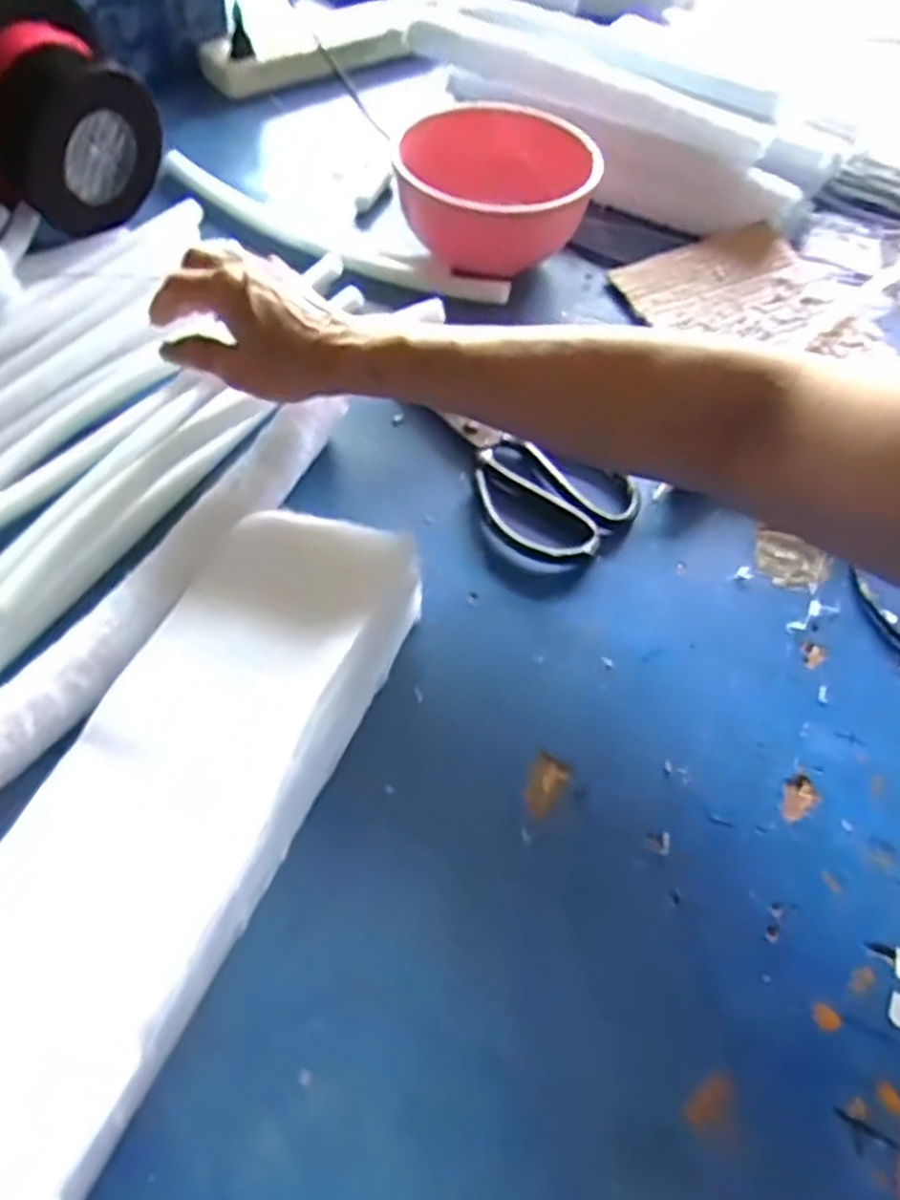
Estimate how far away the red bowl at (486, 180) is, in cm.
58.1
